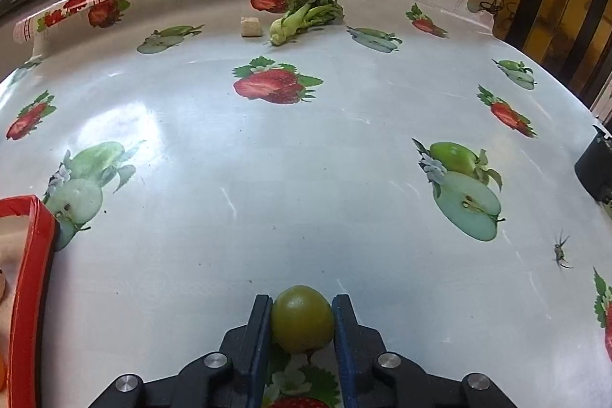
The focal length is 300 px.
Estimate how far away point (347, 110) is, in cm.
22.1
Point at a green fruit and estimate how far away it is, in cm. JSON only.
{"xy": [301, 316], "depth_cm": 10.7}
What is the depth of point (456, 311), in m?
0.136
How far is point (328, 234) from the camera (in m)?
0.156
